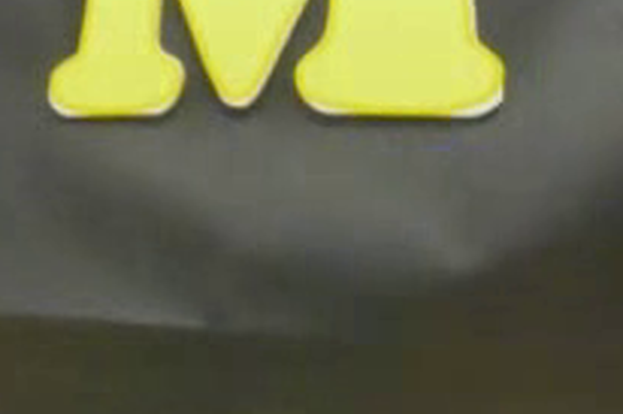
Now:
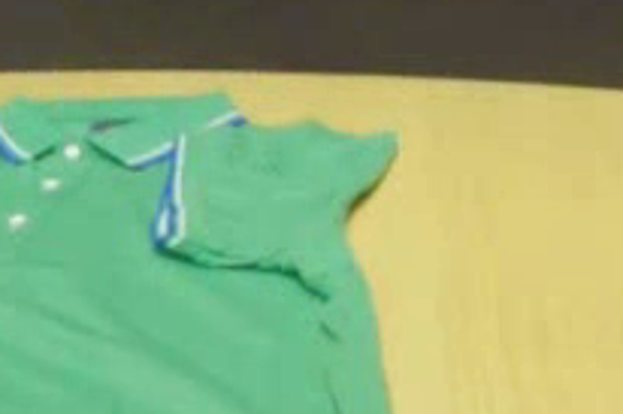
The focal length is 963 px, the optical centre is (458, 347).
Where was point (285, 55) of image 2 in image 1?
out of view
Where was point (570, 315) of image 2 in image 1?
out of view
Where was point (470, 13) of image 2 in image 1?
out of view
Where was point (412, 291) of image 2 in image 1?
out of view
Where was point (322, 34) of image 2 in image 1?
out of view
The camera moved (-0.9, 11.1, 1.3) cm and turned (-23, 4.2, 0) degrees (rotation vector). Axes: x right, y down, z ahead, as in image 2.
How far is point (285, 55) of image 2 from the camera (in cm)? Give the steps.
Match in image 1: out of view, so can't triangulate
Depth ≈ 70.9 cm
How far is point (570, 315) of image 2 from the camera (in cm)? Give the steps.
Match in image 1: out of view, so can't triangulate
Depth ≈ 42.6 cm
